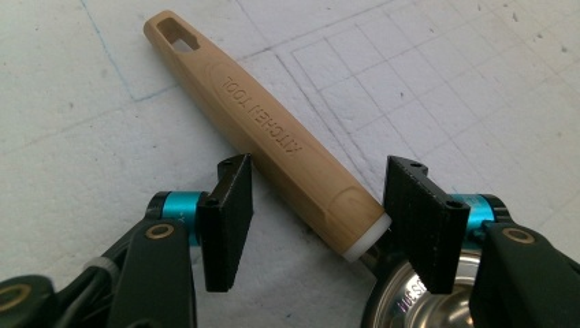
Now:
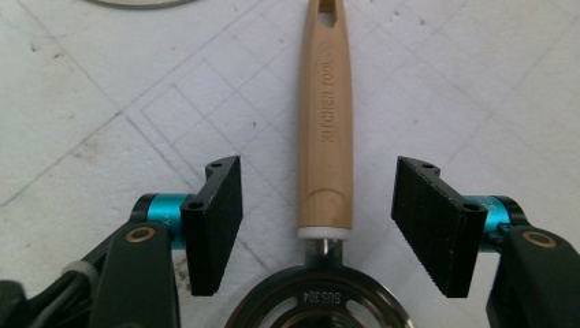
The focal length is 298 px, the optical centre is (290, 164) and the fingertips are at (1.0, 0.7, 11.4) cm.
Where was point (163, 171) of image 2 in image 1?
[306, 113]
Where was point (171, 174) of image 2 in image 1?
[314, 117]
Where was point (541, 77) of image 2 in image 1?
out of view
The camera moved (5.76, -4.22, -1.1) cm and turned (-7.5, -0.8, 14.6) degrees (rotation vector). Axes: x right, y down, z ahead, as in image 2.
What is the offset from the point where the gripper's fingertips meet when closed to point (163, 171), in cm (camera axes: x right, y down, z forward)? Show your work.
Same point in image 1: (306, 113)
Lens distortion: small
Without the rotation = (306, 113) rotated by (7.5, 0.8, -14.6) degrees = (292, 69)
Disparity in x = 292 - 163 = 129 px
Pixels from centre = 292 - 290 = 2 px
Depth = (focal length * move right - pixels from centre * move ahead) / disparity = (298 * 5.76 - 2 * (-1.1)) / 129 = (1716.48 - (-2.2)) / 129 = 1718.68 / 129 = 13.3 cm
Right of the camera = (x - centre x) * depth / focal length = (163 - 290) * 13.3 / 298 = -5.7 cm
Down from the camera = (y - centre y) * depth / focal length = (171 - 164) * 13.3 / 298 = 0.3 cm
From the fingertips = (right, down, depth) - fingertips = (-5.7, 0.3, 13.3) - (1.0, 0.7, 11.4) = (-6.7, -0.4, 1.9) cm
If I closed now, would that point be between the fingertips? no
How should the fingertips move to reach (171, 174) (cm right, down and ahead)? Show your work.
Same point in image 1: (314, 117)
Lens distortion: small
Without the rotation = (314, 117) rotated by (7.5, 0.8, -14.6) degrees = (301, 71)
Disparity in x = 301 - 171 = 130 px
Pixels from centre = 301 - 290 = 11 px
Depth = (focal length * move right - pixels from centre * move ahead) / disparity = (298 * 5.76 - 11 * (-1.1)) / 130 = (1716.48 - (-12.1)) / 130 = 1728.58 / 130 = 13.3 cm
Right of the camera = (x - centre x) * depth / focal length = (171 - 290) * 13.3 / 298 = -5.3 cm
Down from the camera = (y - centre y) * depth / focal length = (174 - 164) * 13.3 / 298 = 0.4 cm
From the fingertips = (right, down, depth) - fingertips = (-5.3, 0.4, 13.3) - (1.0, 0.7, 11.4) = (-6.3, -0.3, 1.9) cm
If I closed now, would that point be between the fingertips? no
